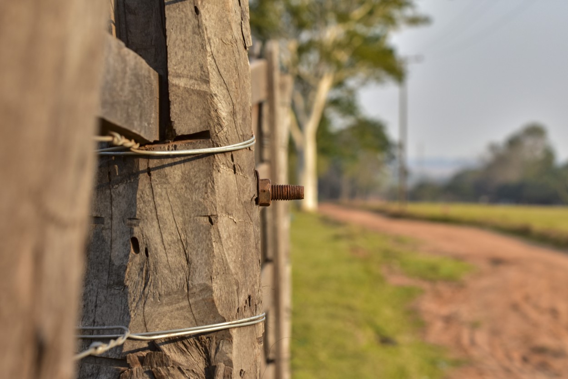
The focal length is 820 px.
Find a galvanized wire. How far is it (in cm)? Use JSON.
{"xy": [155, 335], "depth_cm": 72.2}
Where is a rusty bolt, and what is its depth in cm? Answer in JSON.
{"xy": [276, 192], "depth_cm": 78.9}
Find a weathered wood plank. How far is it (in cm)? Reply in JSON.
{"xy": [129, 93], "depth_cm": 68.7}
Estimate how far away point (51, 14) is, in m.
0.591
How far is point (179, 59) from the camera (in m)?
0.727
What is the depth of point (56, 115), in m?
0.594
